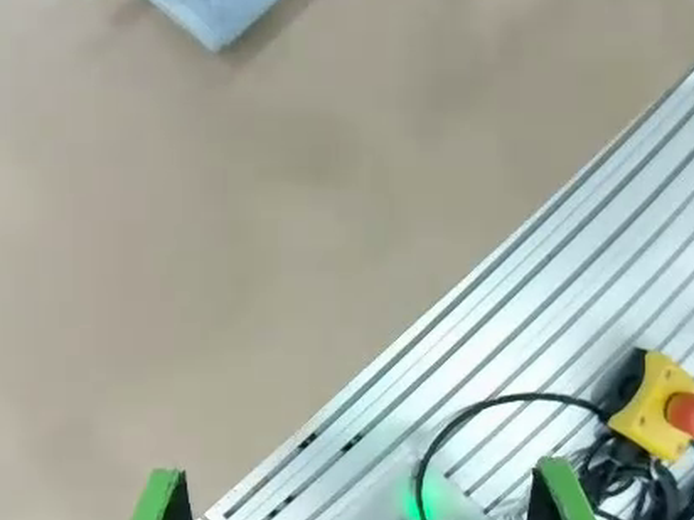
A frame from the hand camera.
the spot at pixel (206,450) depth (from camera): 38 cm
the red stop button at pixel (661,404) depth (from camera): 48 cm
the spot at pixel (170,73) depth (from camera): 35 cm
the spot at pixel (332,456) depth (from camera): 53 cm
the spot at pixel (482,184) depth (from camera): 37 cm
